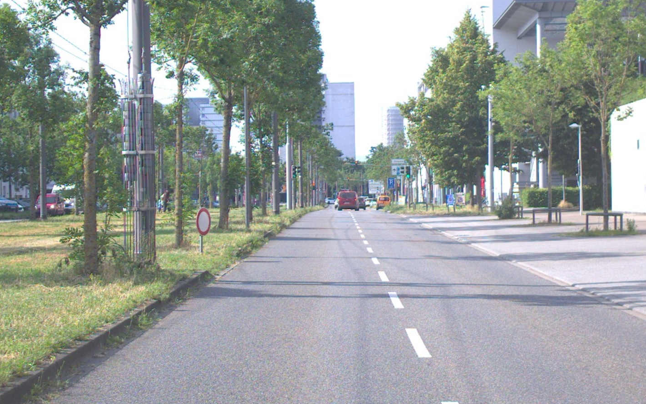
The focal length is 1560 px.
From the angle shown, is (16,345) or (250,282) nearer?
(16,345)

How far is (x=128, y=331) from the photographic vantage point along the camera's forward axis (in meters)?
15.2

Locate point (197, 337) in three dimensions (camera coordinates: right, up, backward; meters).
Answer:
(-1.24, -1.33, -15.34)

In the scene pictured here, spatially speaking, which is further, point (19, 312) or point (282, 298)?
point (282, 298)

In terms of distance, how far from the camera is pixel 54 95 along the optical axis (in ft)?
237

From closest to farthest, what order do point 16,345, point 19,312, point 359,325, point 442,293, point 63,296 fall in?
point 16,345
point 19,312
point 359,325
point 63,296
point 442,293

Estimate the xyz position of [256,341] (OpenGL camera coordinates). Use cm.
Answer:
(-65, -135, -1512)

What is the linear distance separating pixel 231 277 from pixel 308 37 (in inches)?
877

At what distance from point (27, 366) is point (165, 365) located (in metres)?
2.08

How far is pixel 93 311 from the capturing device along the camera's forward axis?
637 inches

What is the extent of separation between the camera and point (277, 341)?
15.2 meters

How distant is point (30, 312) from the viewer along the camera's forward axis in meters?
15.7

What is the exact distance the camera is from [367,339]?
15497 millimetres

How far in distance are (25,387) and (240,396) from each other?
155 centimetres

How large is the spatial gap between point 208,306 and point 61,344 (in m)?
6.52

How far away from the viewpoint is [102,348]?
13.9 meters

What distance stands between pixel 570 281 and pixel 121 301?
10014 millimetres

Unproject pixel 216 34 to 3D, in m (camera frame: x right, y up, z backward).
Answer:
(-2.31, 3.60, -33.72)

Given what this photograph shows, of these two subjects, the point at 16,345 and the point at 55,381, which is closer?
the point at 55,381

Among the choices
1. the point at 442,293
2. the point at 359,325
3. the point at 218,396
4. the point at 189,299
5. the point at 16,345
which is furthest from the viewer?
the point at 442,293

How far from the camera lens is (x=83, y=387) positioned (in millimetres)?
11627

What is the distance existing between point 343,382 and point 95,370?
2.10 metres

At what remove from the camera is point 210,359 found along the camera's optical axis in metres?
13.6
